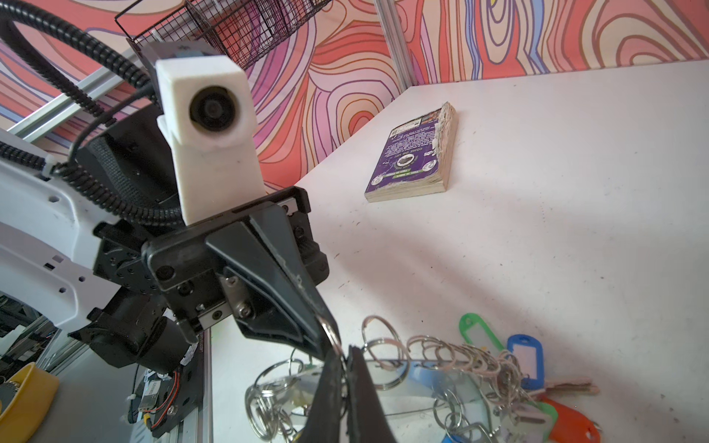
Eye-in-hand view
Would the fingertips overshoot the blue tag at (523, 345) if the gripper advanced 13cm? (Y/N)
Y
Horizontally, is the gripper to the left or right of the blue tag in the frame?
left
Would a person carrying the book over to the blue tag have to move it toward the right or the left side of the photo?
right
